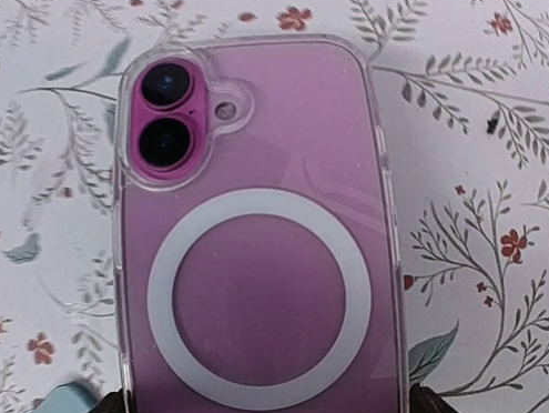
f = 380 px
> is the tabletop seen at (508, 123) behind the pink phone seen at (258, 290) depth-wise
yes
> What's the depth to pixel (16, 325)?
It's about 15.1 cm away.
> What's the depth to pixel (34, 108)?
It's about 17.7 cm away.
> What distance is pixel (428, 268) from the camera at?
13.7 cm or so.
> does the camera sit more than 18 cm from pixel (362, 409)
no
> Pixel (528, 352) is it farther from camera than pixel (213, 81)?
yes
